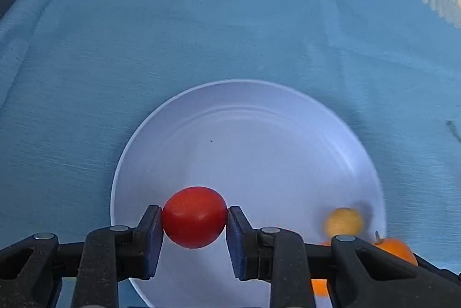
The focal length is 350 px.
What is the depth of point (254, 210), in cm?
23.5
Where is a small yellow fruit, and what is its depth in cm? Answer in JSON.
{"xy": [345, 221], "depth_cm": 21.4}
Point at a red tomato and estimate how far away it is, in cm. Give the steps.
Location: (194, 217)
Opposite edges: (194, 186), (194, 248)
Span in the image = 248 − 186 = 62 px
Real span ≈ 2.5 cm
Distance = focal length × real span ÷ span in the image = 350 × 2.5 ÷ 62 = 14.1 cm
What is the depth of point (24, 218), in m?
0.216
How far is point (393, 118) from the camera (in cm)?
28.8
